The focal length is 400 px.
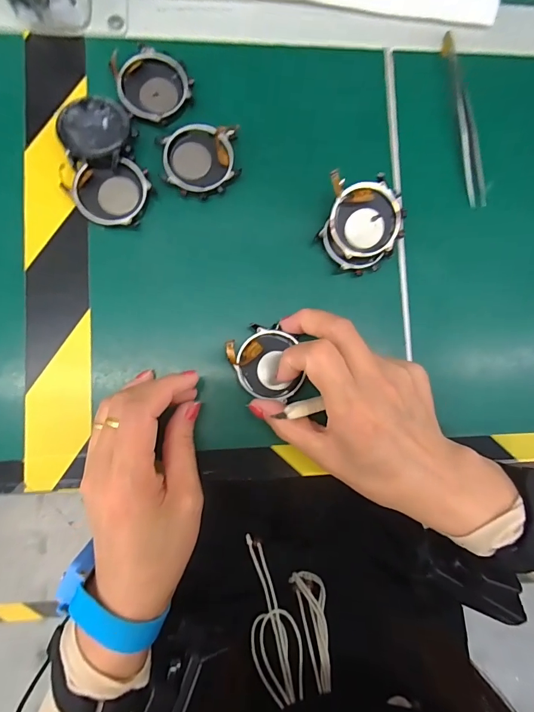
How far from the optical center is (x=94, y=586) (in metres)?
0.22

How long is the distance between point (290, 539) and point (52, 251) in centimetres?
33.1

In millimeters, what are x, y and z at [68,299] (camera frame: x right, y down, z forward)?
(-137, -39, 274)

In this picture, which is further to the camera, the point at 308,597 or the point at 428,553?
the point at 308,597

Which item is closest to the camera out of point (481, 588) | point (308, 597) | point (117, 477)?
point (117, 477)

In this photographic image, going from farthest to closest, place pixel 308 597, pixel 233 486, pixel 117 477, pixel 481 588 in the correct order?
pixel 233 486 → pixel 308 597 → pixel 481 588 → pixel 117 477

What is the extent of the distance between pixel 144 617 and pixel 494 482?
0.683ft

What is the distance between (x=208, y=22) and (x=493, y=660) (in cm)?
144.3

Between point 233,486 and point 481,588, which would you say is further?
point 233,486

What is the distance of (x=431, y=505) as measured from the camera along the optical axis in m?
0.22

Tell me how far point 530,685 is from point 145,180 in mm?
1385

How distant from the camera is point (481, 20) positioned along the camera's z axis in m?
0.29

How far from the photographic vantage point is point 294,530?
400 millimetres

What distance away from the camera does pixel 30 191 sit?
25.3 cm

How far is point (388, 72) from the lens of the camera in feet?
0.94

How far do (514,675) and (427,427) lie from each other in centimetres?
122.8

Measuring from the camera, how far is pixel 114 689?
0.21m

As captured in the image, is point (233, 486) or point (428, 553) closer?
point (428, 553)

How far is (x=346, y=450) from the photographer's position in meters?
0.21

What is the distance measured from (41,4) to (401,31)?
0.24 m

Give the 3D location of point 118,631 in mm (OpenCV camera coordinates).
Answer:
(-78, 145, 209)

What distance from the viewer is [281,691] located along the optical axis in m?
0.30

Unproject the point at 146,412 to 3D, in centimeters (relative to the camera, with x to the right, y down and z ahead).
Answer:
(-5.9, 2.8, 19.3)
